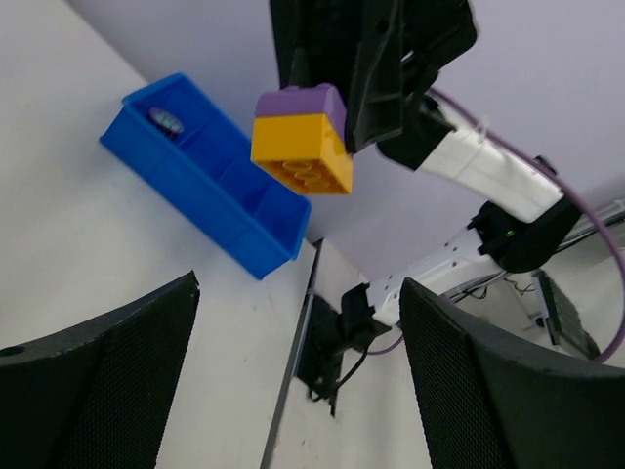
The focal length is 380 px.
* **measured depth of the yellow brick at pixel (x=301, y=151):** 15.6cm
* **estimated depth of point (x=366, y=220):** 87.5cm
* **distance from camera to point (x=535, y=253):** 47.0cm
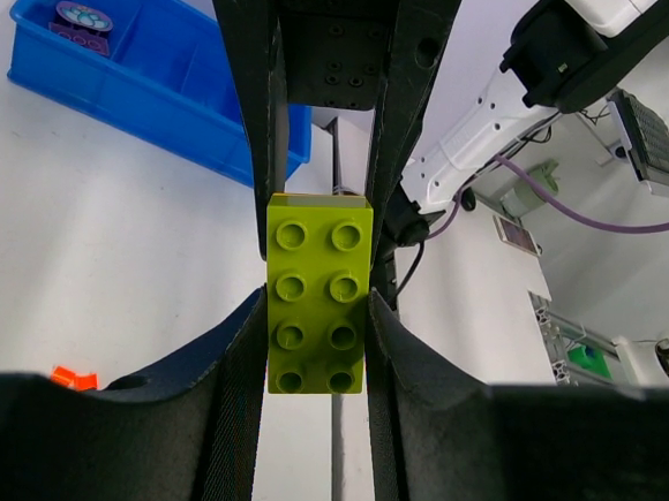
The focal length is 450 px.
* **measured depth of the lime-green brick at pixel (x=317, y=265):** 13.6cm
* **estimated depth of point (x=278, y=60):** 15.4cm
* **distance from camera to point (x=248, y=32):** 14.0cm
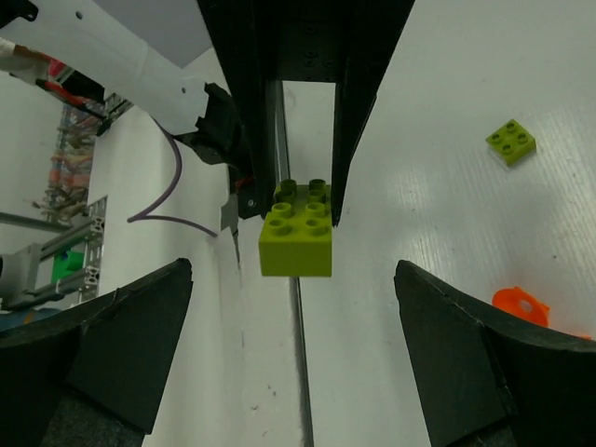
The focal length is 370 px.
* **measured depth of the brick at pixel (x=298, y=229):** 16.3cm
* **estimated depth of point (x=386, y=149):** 45.6cm
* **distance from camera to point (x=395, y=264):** 41.1cm
